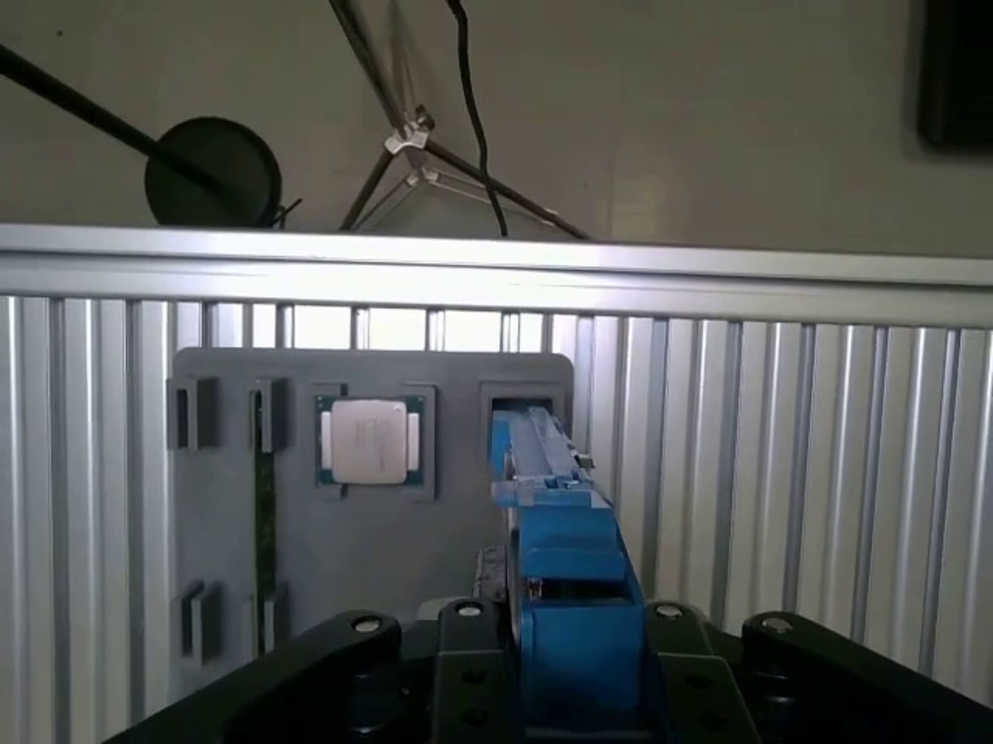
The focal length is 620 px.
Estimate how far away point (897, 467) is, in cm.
33.5
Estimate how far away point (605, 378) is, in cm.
33.2
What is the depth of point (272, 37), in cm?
108.4
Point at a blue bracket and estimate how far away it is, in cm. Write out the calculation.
Position in the image: (577, 588)
Edges: (518, 573), (627, 557)
Size in pixels = sqrt((627 - 518)**2 + (573 - 557)**2) = 110 px
Physical size ~ 2.1 cm
Distance = focal length * physical size / size in pixels = 620 * 2.1 / 110 = 11.8 cm
